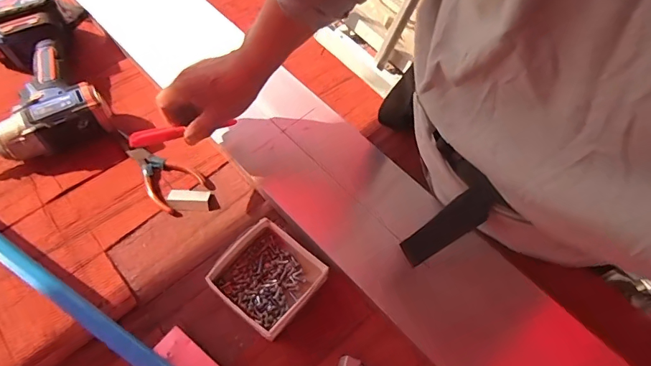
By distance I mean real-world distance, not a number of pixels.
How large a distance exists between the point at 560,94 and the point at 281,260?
0.346m

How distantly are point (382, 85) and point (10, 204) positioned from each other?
124.3 centimetres

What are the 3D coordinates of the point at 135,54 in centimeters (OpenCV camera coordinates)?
(-47.3, -31.8, 104.3)

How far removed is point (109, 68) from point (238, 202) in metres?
0.294

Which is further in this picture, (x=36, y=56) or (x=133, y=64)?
(x=133, y=64)

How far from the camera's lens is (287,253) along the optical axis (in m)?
0.500

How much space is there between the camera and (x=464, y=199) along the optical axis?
36.9 centimetres

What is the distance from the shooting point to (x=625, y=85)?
0.670 feet

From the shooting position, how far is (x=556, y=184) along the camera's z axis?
0.859 ft

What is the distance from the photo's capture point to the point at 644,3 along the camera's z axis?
0.180 m

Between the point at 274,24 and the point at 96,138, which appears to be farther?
the point at 96,138

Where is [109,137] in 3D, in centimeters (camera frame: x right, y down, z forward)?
(-28.5, -6.0, 55.4)

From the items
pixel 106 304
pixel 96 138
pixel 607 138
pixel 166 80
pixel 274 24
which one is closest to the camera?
pixel 607 138

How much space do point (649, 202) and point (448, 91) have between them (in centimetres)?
14.8

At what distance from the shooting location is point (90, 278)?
47.7 cm

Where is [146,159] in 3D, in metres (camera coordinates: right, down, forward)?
(-0.233, -0.030, 0.543)

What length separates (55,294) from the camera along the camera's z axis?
431 millimetres

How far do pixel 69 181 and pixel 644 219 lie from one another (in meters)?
0.577

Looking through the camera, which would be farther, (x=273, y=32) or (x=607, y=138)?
(x=273, y=32)

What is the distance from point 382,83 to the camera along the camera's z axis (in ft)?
5.033

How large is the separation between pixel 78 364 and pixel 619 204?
0.493m

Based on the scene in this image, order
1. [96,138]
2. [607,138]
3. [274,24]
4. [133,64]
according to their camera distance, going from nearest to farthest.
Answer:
[607,138] < [274,24] < [96,138] < [133,64]

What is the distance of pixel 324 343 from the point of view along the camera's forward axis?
0.458m
